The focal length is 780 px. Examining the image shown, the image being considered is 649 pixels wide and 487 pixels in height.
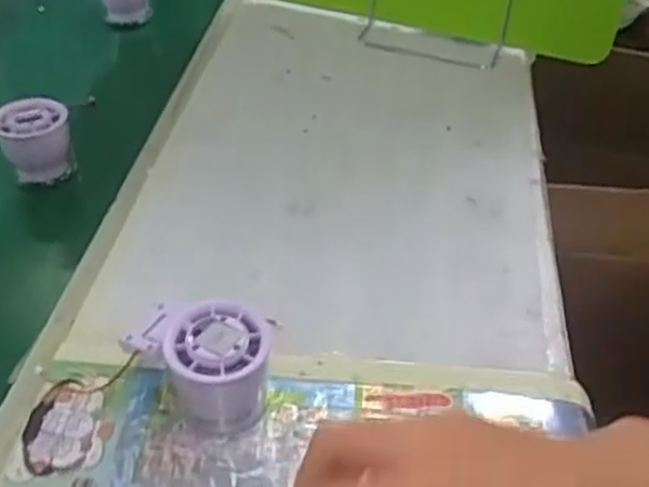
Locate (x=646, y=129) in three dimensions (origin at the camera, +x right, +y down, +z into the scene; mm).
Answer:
(518, -184, 1251)

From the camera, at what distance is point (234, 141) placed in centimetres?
67.7

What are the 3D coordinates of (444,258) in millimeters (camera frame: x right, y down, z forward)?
(92, 11, 602)

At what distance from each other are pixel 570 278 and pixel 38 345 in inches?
24.30

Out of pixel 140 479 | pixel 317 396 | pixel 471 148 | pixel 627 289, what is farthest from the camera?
pixel 627 289

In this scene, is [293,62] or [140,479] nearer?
[140,479]

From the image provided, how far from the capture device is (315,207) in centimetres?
62.8

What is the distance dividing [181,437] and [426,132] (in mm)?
369

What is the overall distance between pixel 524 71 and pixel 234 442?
0.505m

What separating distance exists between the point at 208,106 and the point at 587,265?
47.5 cm

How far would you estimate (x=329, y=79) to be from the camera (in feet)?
2.496

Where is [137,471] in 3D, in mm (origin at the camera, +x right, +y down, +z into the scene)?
(-103, 126, 431)

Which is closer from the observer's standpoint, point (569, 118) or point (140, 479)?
point (140, 479)

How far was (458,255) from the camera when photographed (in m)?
0.600

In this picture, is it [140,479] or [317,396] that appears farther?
[317,396]

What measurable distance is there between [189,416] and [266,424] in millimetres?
45

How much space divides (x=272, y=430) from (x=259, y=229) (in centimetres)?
20.9

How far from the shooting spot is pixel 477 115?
71.4 cm

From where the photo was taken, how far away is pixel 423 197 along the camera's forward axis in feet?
2.056

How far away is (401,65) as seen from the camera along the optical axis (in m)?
0.784

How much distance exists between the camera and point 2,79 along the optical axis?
44.63 inches

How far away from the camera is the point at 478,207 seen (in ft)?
2.043

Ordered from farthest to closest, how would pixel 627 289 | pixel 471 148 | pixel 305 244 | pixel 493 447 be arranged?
pixel 627 289 > pixel 471 148 > pixel 305 244 > pixel 493 447
